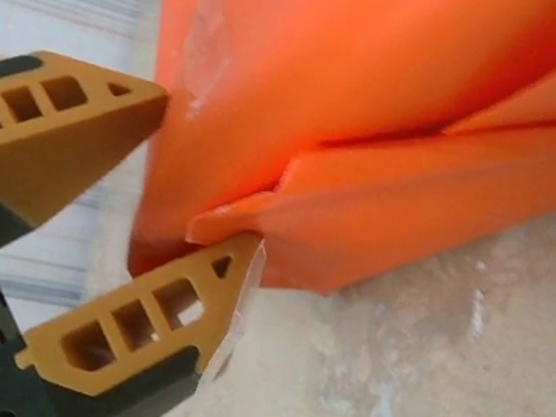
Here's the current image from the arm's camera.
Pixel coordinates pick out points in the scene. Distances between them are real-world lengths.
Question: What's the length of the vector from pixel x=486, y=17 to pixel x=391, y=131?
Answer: 25 mm

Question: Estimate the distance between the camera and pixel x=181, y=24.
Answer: 187 mm

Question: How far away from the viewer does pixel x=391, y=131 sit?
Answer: 99 mm

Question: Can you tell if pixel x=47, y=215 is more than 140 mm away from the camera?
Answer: Yep

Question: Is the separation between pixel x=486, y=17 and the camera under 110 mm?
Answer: Yep

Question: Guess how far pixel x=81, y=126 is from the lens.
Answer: 158 mm

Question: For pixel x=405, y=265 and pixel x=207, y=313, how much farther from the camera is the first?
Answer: 40 mm

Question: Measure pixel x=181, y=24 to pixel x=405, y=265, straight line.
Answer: 97 mm

